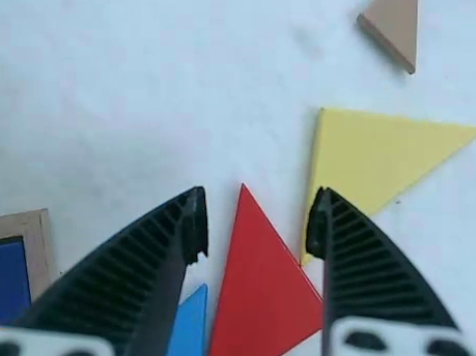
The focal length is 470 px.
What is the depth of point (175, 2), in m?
0.211
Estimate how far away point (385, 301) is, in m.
0.085
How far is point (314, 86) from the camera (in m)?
0.206
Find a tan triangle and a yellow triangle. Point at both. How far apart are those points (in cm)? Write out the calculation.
Tan triangle: at (393, 21), depth ≈ 19.9 cm
Yellow triangle: at (375, 155), depth ≈ 19.7 cm
Gap across the image ≈ 5.8 cm
Depth gap = 19.9 − 19.7 = 0.2 cm
Straight-line distance = √(gap across the image² + depth gap²) = √(5.8² + 0.2²) = 5.8 cm
